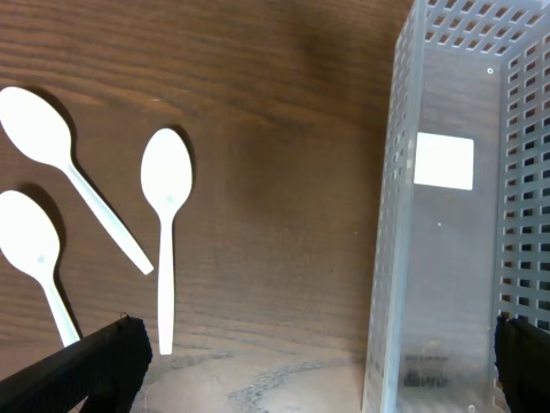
Input: What is the fingertip distance to the white container at (x=489, y=211)? (Unit: inches)
Output: 10.8 inches
Input: Lateral shift needed to align the end effector with the white spoon at (x=25, y=234)? (Unit: inches)
Output: left 8.4 inches
Input: how much further does the gripper need to advance to be level with the white spoon at (x=25, y=234)
(Unit: inches)
Output: 6.4 inches
